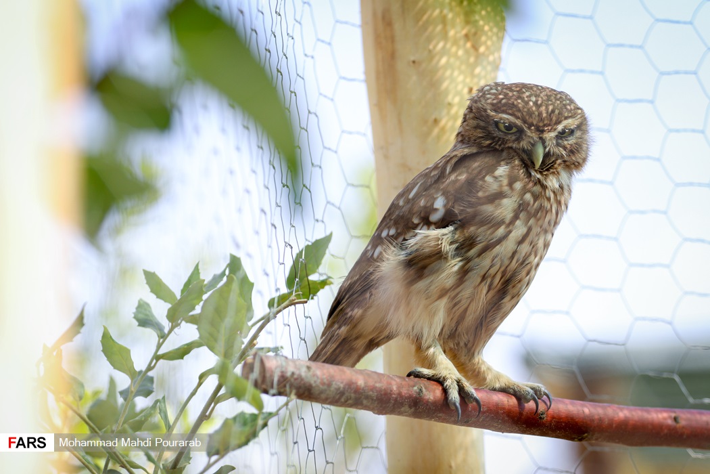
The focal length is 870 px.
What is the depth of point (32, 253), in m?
0.254
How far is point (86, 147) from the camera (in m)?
0.261
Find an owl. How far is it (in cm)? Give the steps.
Position in the image: (464, 242)
Edge pixels: (353, 363), (557, 91)
Size in the image = sqrt((557 - 353)^2 + (363 - 91)^2) = 340 px
Physical size: about 17.5 cm
Distance = focal length * physical size / size in the image = 870 * 17.5 / 340 = 44.8 cm
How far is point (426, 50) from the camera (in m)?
0.472
